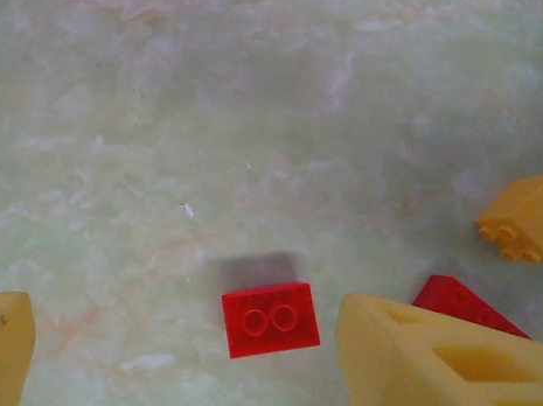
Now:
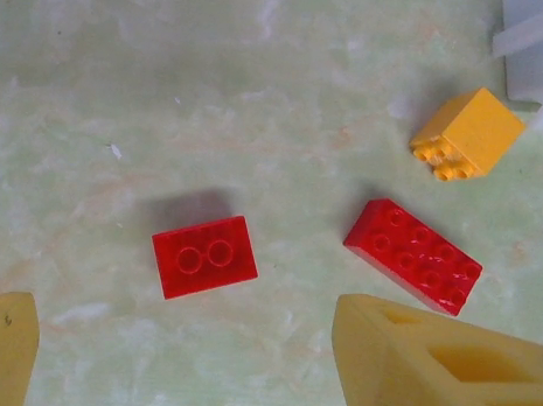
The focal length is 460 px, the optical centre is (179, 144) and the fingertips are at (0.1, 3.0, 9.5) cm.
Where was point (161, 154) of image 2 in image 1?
[231, 216]
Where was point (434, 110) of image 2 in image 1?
[502, 189]
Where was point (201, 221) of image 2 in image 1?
[266, 283]
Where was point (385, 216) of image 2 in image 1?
[448, 293]
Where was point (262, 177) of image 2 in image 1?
[326, 245]
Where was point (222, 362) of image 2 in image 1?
out of view
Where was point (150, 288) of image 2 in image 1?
[214, 345]
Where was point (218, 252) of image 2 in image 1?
[283, 317]
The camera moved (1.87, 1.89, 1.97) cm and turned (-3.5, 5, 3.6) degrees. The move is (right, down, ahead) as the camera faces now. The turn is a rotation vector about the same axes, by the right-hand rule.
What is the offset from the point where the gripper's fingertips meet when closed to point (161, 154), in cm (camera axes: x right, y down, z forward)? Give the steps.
Match in image 1: (231, 216)
Lens distortion: small
With the camera's turn undone = (231, 216) rotated by (3.5, -5, -3.6) degrees = (194, 185)
Parallax in x = 194 − 161 = 33 px
Pixels from centre = 194 − 179 = 15 px
Depth = (focal length × move right − pixels from centre × move ahead) / parallax = (460 × 1.87 − 15 × 1.97) / 33 = (860.2 − 29.55) / 33 = 830.65 / 33 = 25.2 cm
Right of the camera = (x − centre x) × depth / focal length = (161 − 179) × 25.2 / 460 = -1.0 cm
Down from the camera = (y − centre y) × depth / focal length = (154 − 144) × 25.2 / 460 = 0.5 cm
Offset = (right, down, depth) − fingertips = (-1.0, 0.5, 25.2) − (0.1, 3.0, 9.5) = (-1.1, -2.5, 15.7) cm
Between the fingers? no
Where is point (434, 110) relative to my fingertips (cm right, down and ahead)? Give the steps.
Match in image 1: (502, 189)
Lens distortion: small
With the camera's turn undone = (502, 189) rotated by (3.5, -5, -3.6) degrees = (446, 141)
Parallax in y = 141 − 110 = 31 px
Pixels from centre = 141 − 144 = -3 px
Depth = (focal length × move down − pixels from centre × move ahead) / parallax = (460 × 1.89 − (-3) × 1.97) / 31 = (869.4 − (-5.91)) / 31 = 875.31 / 31 = 28.2 cm
Right of the camera ≈ 15.8 cm
Down from the camera ≈ -2.1 cm
Offset = (right, down, depth) − fingertips = (15.8, -2.1, 28.2) − (0.1, 3.0, 9.5) = (15.7, -5.1, 18.7) cm
Between the fingers? no
